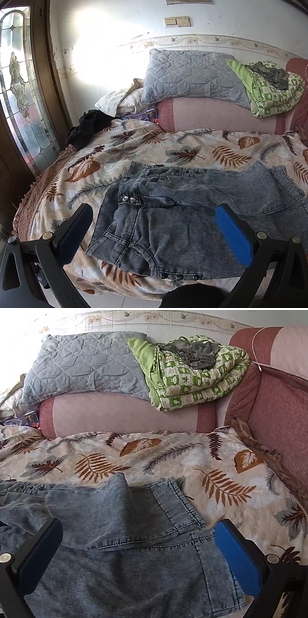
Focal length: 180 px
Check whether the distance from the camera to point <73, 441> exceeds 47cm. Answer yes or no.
Yes.
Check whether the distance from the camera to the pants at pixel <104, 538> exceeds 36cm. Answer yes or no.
No.
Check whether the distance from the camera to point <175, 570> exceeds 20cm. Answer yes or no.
Yes.
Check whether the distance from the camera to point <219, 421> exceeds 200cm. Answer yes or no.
No.
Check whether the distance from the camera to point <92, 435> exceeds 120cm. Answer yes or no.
No.
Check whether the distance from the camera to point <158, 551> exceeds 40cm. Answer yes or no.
No.
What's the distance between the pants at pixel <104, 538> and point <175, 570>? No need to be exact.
13cm.
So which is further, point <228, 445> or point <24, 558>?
Point <228, 445>.
